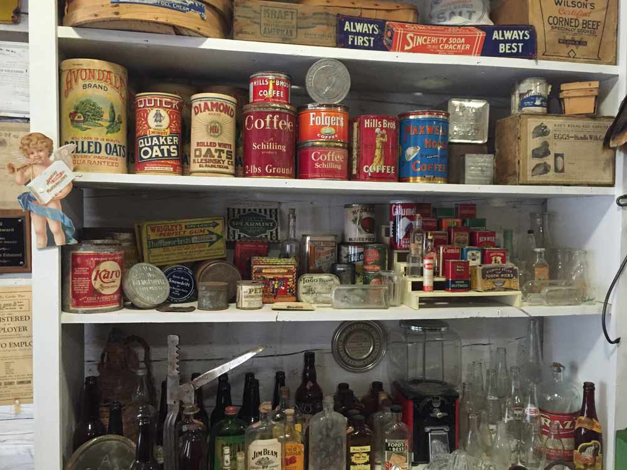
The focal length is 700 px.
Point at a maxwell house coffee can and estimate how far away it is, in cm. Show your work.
Position in the image: (424, 146)
Endpoints: (422, 182), (424, 111)
Apparent size = √((424 - 422)² + (182 - 111)²) = 71 px
Real size ≈ 16.9 cm
Depth = focal length · real size / apparent size = 700 · 16.9 / 71 = 166.6 cm
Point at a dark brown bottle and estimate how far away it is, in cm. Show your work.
Position in the image: (89, 415)
Endpoints: (84, 443), (94, 376)
Apparent size = √((94 - 84)² + (443 - 376)²) = 68 px
Real size ≈ 15.6 cm
Depth = focal length · real size / apparent size = 700 · 15.6 / 68 = 160.6 cm
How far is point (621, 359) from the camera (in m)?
1.720
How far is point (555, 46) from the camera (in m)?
1.674
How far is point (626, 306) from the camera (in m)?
1.714
